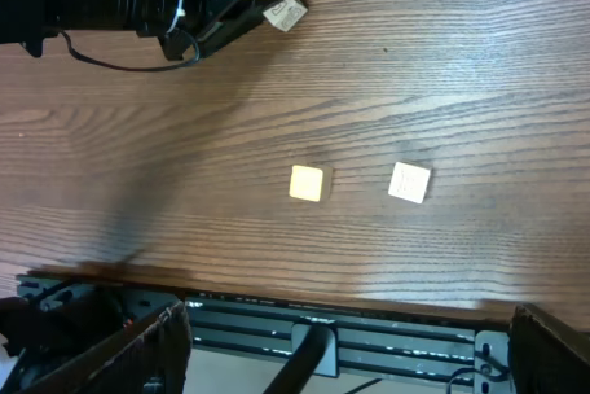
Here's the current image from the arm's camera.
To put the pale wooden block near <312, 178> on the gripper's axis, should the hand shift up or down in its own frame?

down

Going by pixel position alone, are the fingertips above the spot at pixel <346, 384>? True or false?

true

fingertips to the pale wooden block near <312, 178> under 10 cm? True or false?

false

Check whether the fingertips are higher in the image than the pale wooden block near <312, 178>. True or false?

false

